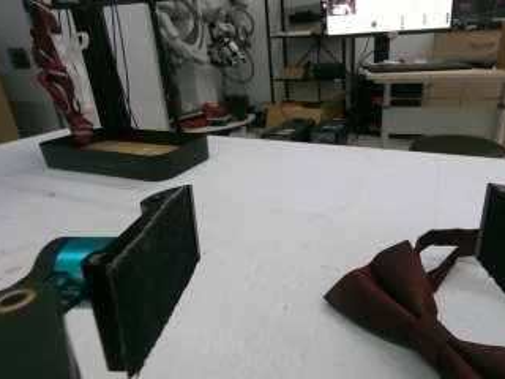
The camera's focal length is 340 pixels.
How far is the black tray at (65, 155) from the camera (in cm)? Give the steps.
Actual size ~ 20.4 cm
Opposite edges: (41, 150), (207, 158)
Size in the image = sqrt((207 - 41)**2 + (158 - 150)**2) = 166 px
Distance from the camera = focal length * actual size / size in the image = 340 * 20.4 / 166 = 41.8 cm
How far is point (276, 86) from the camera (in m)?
3.395
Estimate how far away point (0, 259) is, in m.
0.243
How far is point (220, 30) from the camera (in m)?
2.850
